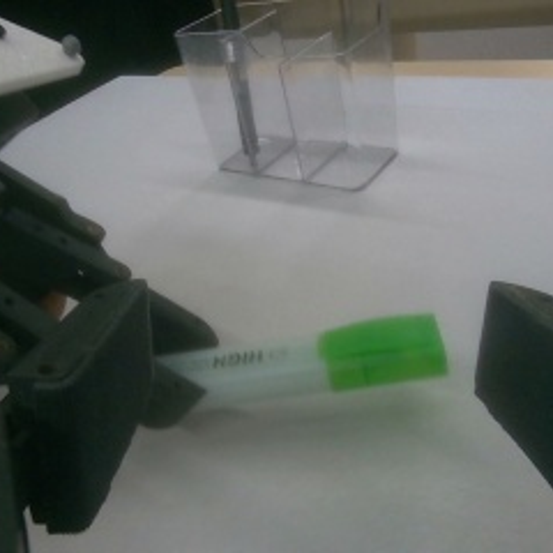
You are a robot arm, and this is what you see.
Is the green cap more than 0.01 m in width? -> Yes.
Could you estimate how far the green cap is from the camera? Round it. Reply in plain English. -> Somewhere near 0.17 m.
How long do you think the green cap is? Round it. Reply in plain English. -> I'd put the green cap at 0.04 m.
